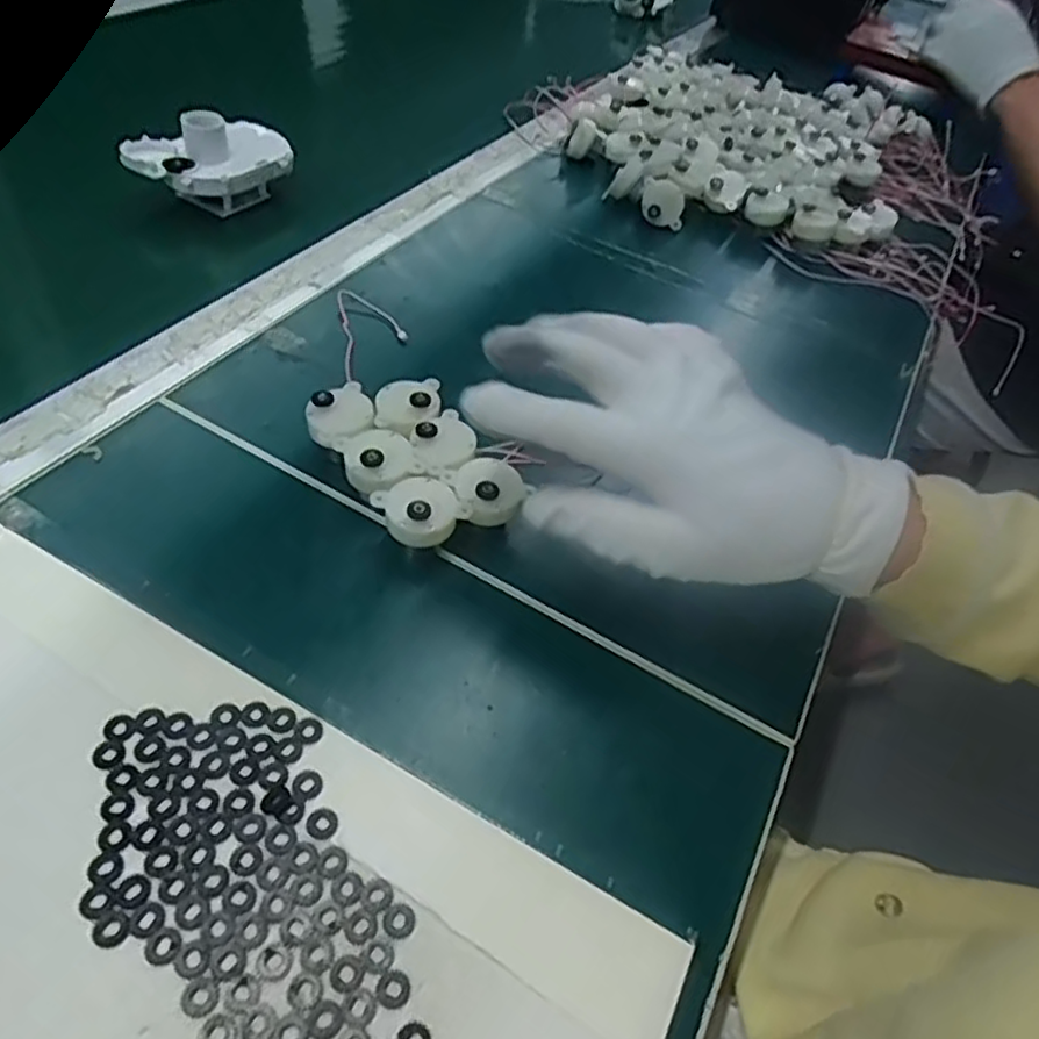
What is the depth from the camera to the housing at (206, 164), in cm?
51.8
